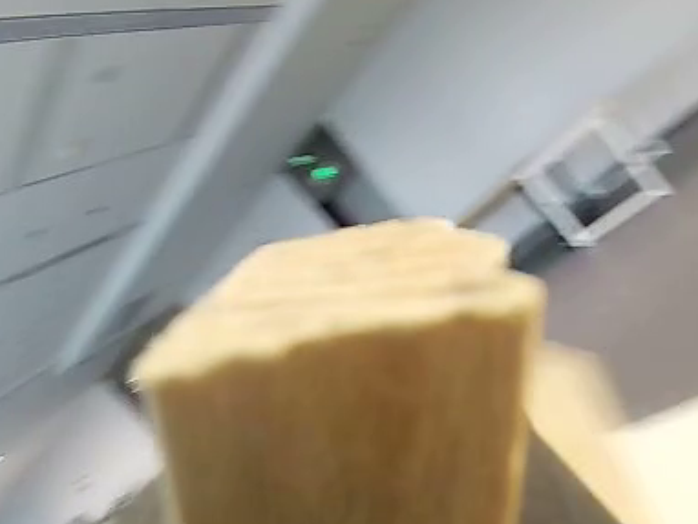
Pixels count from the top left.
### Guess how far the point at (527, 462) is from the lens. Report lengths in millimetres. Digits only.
73

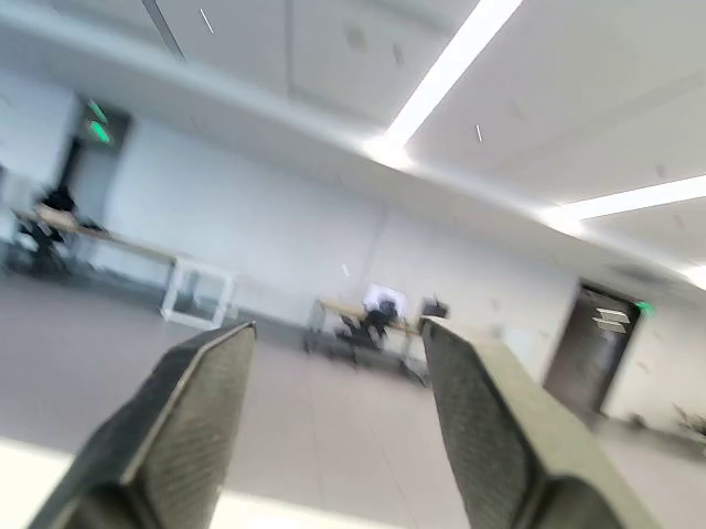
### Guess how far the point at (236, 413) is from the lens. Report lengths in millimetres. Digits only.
86

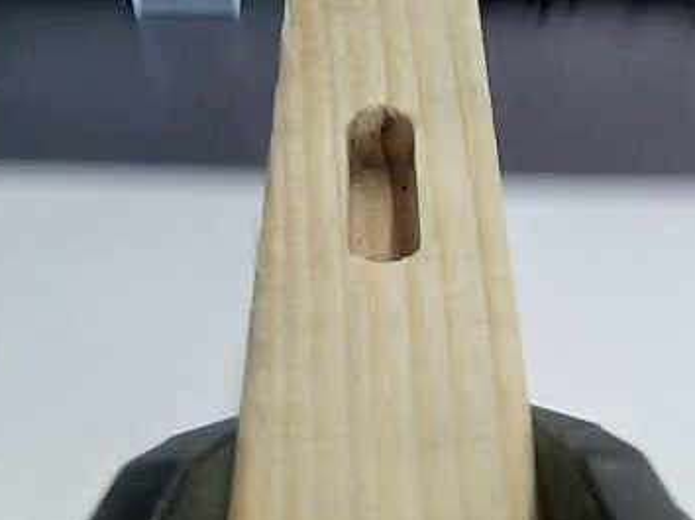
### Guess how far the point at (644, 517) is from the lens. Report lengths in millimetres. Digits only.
56

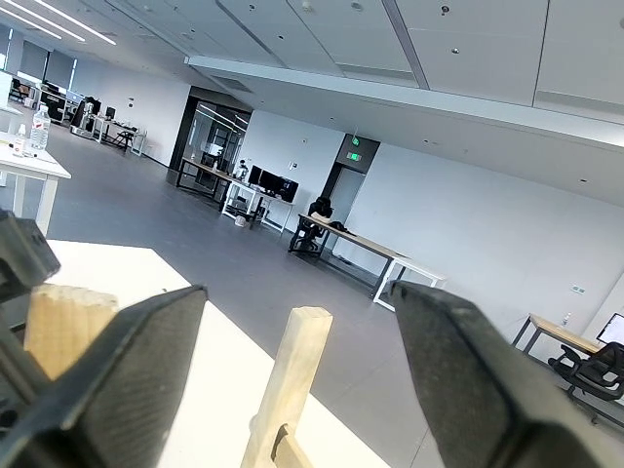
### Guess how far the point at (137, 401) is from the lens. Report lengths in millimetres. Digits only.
61

